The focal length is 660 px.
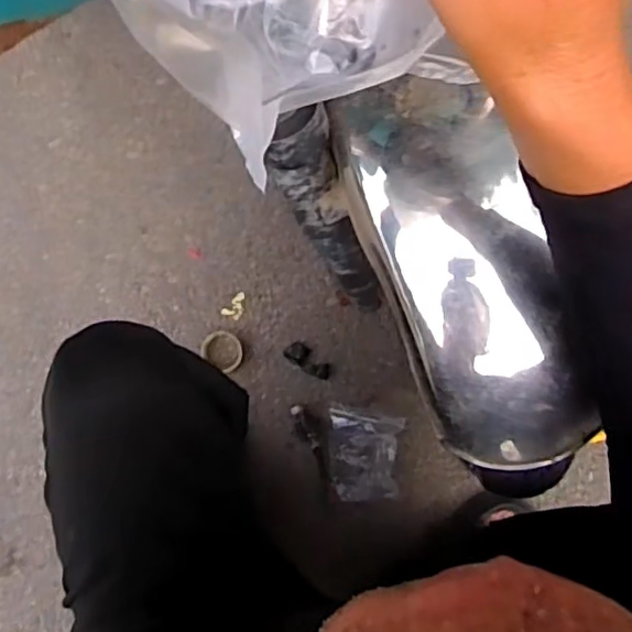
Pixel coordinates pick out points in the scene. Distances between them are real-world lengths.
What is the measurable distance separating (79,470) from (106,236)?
17.64 inches

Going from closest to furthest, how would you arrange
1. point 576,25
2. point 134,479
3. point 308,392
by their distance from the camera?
point 576,25 < point 134,479 < point 308,392

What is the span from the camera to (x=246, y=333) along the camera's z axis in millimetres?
862

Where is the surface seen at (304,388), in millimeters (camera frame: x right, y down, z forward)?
(-15, 93, 850)

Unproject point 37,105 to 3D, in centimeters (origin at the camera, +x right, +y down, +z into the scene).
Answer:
(-38.1, -28.9, 90.2)

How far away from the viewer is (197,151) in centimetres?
87.4

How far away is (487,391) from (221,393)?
24.7 centimetres

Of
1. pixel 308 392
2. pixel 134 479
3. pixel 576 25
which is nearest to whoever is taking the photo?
pixel 576 25

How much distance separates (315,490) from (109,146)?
53.4 cm

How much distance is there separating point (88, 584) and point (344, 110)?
16.49 inches

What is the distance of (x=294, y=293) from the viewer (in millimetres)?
866

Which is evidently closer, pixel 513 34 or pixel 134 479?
pixel 513 34

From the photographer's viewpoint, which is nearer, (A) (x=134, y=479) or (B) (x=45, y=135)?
(A) (x=134, y=479)

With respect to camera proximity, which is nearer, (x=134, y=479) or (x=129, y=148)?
(x=134, y=479)

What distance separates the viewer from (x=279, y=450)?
84.9 centimetres

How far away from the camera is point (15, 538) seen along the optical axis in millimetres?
868

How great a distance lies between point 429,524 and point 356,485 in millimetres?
111

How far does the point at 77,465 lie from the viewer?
52.0 cm

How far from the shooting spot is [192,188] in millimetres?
878

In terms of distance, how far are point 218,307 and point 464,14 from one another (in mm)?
711

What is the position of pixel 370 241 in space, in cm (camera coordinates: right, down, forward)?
(3.3, -4.5, 39.7)

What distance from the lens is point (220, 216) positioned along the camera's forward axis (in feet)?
2.86

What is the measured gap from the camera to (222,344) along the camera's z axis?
0.86m
